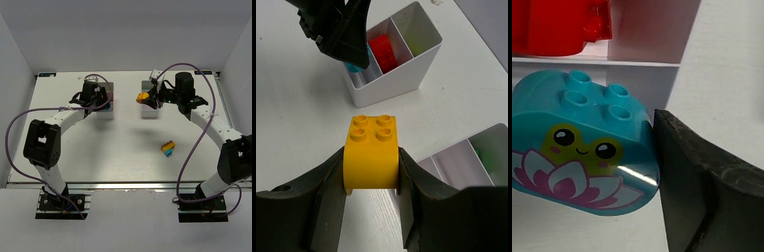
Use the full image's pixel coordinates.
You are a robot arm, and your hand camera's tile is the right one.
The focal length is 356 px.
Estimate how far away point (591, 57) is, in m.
0.24
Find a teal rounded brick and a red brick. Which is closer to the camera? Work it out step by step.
Teal rounded brick: pixel (573, 145), depth ~ 11.4 cm
Red brick: pixel (548, 12), depth ~ 13.7 cm
Comparison: 11.4 < 13.7
Closer to the camera: teal rounded brick
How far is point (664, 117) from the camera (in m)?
0.13
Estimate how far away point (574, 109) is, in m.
0.12
